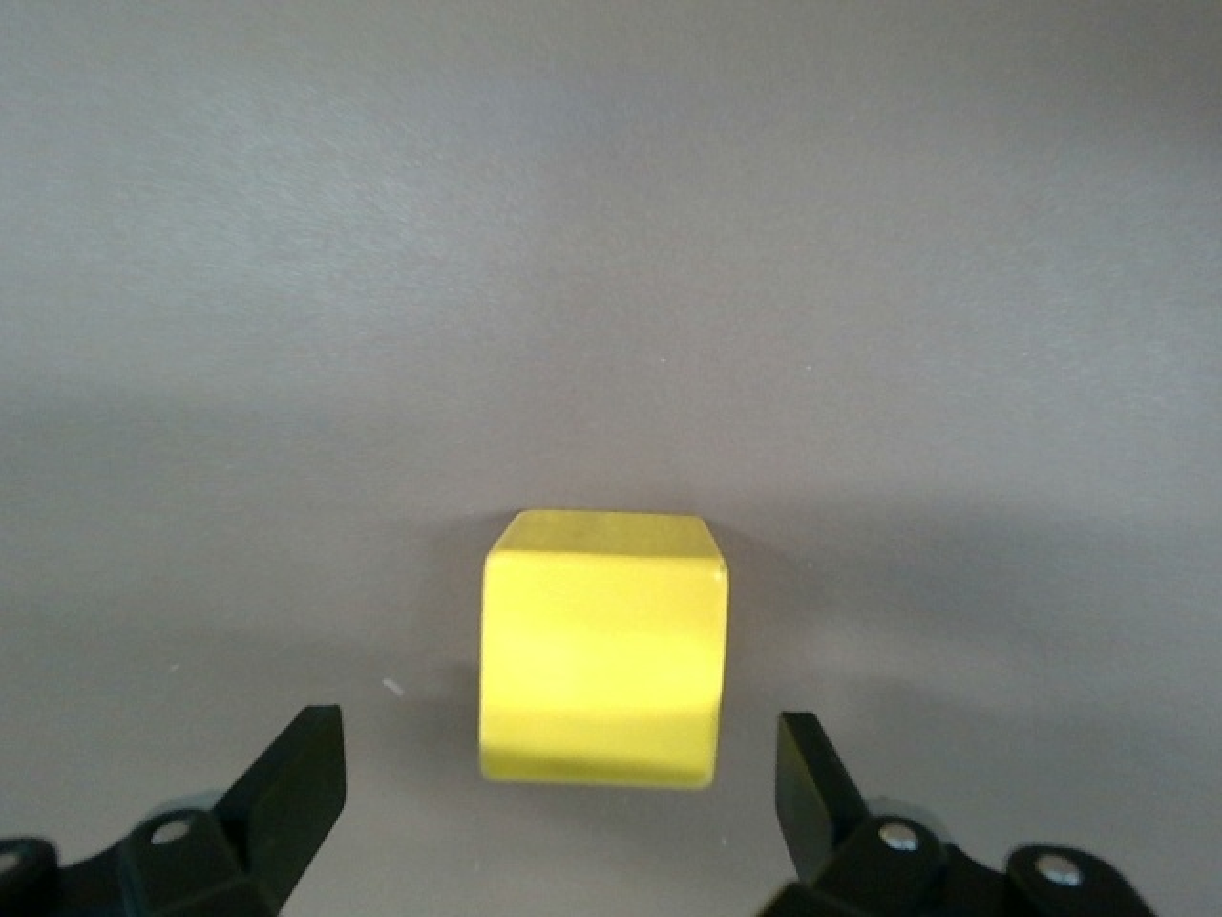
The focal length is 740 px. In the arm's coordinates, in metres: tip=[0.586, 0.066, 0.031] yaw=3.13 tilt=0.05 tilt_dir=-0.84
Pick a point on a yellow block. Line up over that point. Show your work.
Yellow block: at (604, 602)
Going straight down, the gripper lands at: (567, 730)
Error right in the image ≈ 0.010 m
Error up in the image ≈ 0.033 m
Image right, in the arm's axes = (cos(yaw), sin(yaw)) = (cos(3.13), sin(3.13)) = (-1.000, 0.012)
Image up, in the arm's axes = (-sin(yaw), cos(yaw)) = (-0.012, -1.000)
Move = error right · image right + error up · image up = 0.010 · (-1.000, 0.012) + 0.033 · (-0.012, -1.000) = (-0.010, -0.033) m
New position = tip + move = (0.586, 0.066) + (-0.010, -0.033) = (0.576, 0.033) m
Distance to move = √((-0.010)² + (-0.033)²) = 0.034 m
Lined up before the move (within 0.02 m)? 0.034 ≥ 0.02, so no
